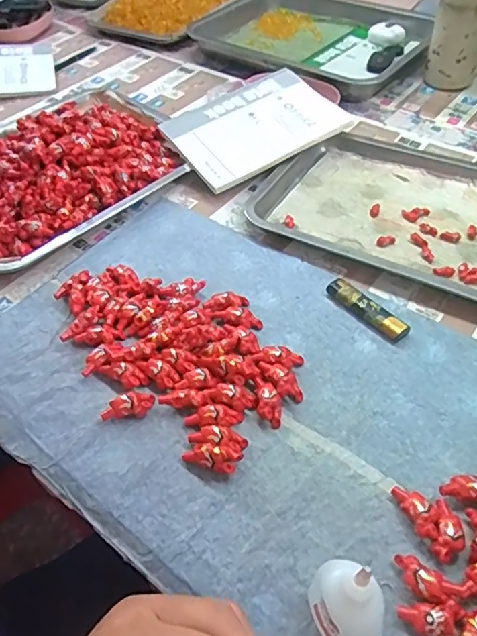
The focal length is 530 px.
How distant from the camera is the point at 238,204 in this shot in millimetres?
582

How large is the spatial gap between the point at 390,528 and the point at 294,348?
0.515ft

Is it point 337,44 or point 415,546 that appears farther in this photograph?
point 337,44

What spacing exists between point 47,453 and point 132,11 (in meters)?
0.816

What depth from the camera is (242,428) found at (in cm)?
40.7

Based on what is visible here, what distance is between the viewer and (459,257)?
0.522m

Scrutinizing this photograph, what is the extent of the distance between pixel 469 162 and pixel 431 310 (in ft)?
0.833

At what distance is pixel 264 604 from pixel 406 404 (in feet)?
0.590

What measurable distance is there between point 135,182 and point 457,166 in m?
0.377

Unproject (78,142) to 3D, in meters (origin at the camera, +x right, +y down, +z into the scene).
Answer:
(-0.181, -0.198, 0.576)

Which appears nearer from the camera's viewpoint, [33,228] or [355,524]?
[355,524]

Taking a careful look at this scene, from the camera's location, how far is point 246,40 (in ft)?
2.853

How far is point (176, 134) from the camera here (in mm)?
625

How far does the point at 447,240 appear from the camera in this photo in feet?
1.762

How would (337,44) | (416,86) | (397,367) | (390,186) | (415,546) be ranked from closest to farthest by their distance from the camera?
(415,546)
(397,367)
(390,186)
(416,86)
(337,44)

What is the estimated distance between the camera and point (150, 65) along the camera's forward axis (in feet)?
2.757

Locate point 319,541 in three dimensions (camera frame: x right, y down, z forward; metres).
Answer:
(0.052, 0.146, 0.357)

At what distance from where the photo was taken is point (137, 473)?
1.270 feet

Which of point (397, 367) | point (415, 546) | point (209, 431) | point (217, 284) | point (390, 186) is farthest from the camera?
point (390, 186)

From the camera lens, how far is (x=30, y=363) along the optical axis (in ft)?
1.481

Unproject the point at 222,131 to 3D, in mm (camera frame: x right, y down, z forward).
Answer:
(-20, -226, 627)

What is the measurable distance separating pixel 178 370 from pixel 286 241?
0.641 feet

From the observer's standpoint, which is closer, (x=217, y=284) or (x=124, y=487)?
(x=124, y=487)
